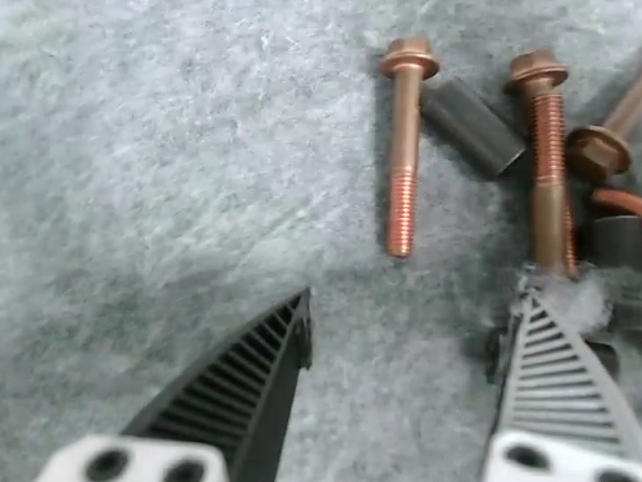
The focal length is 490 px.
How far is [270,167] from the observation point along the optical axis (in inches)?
6.88

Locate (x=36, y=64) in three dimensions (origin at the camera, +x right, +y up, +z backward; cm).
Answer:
(-11.3, 7.0, -19.4)

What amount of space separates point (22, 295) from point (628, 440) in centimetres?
18.6

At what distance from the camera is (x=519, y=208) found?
0.536 feet

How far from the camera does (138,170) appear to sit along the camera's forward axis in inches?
7.10

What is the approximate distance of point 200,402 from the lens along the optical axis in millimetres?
93

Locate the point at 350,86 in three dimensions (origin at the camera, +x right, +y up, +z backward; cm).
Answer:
(1.1, 5.6, -17.7)

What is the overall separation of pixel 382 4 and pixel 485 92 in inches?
2.01

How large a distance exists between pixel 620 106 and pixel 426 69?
64 mm

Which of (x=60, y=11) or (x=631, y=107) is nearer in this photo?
(x=631, y=107)

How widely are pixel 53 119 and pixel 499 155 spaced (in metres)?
0.165

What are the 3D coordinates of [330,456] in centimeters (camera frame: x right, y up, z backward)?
(0.3, -6.9, -15.6)

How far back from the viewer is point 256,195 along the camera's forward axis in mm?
174

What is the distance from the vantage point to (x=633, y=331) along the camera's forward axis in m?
0.152

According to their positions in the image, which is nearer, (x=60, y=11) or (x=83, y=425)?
(x=83, y=425)

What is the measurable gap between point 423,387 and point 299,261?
0.190 feet

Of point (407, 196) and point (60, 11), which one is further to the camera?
point (60, 11)

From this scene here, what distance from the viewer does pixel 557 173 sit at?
15.4 centimetres

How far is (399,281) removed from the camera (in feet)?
0.535

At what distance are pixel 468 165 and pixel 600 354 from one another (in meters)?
0.071

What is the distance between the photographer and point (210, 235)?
173 mm
